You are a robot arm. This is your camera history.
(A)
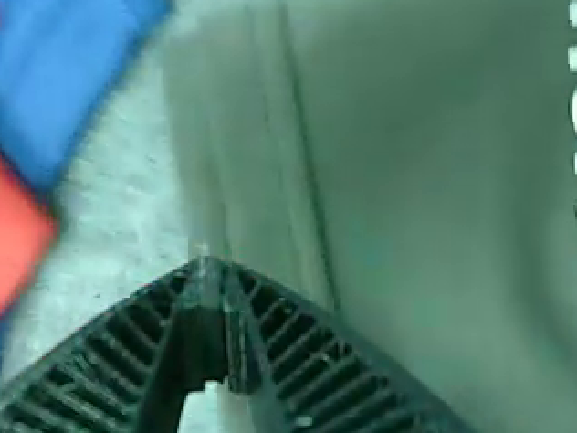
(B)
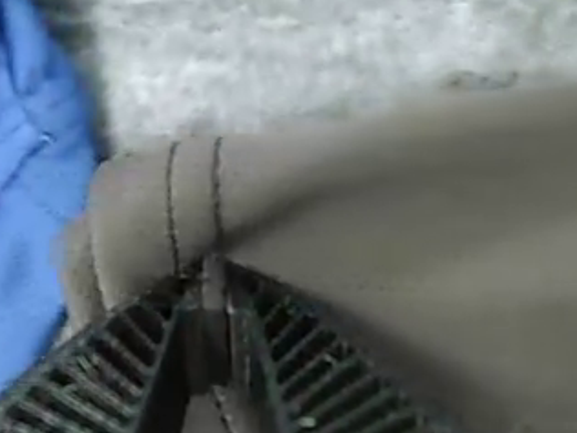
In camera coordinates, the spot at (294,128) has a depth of 11.2 centimetres.
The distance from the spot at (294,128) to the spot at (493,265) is 3.2 centimetres.
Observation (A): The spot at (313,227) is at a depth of 16.0 centimetres.
